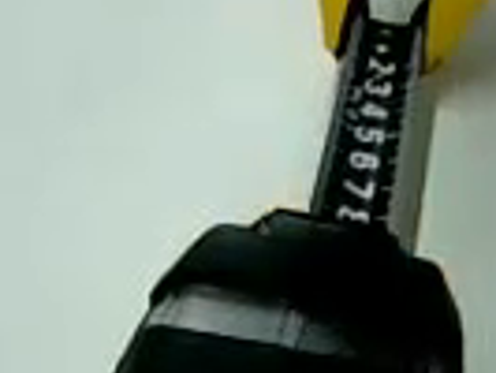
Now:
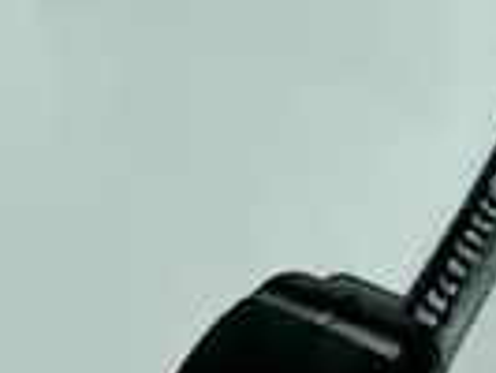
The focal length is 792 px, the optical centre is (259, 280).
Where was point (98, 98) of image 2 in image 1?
out of view
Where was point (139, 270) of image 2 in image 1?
out of view
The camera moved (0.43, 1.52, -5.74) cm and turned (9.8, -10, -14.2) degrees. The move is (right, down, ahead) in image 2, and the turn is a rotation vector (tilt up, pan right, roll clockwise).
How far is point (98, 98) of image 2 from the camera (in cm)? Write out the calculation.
In image 1: out of view, so can't triangulate
Depth: about 36.7 cm
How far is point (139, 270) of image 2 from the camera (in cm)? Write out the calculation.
In image 1: out of view, so can't triangulate
Depth: about 28.0 cm
